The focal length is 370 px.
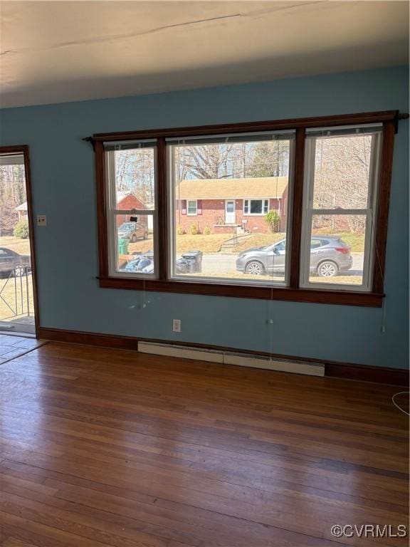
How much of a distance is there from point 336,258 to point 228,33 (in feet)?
6.11

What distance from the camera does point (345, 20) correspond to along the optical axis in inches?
82.1

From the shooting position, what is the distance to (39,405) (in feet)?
8.71

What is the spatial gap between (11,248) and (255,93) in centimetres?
317

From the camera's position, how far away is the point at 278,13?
2.04 metres

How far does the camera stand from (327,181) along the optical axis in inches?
119

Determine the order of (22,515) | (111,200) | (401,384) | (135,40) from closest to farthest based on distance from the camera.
(22,515) → (135,40) → (401,384) → (111,200)

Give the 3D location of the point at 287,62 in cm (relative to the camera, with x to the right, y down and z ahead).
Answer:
(60, -152, 266)

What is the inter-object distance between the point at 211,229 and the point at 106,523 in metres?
2.39

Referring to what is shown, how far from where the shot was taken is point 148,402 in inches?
107

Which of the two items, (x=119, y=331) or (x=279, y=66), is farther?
(x=119, y=331)

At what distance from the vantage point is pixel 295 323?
127 inches

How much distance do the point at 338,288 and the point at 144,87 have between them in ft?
7.90

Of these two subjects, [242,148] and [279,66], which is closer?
[279,66]

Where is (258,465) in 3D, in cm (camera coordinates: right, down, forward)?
(29, 105, 202)

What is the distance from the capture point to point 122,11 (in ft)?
6.59

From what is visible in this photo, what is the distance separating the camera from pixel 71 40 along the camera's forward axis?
2.36 metres

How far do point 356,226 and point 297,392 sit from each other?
1.41 meters

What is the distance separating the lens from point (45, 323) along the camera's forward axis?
4.10 metres

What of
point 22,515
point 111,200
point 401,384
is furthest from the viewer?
point 111,200

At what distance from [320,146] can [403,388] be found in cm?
205

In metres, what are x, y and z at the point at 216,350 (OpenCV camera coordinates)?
(0.10, 0.72, 3.46)
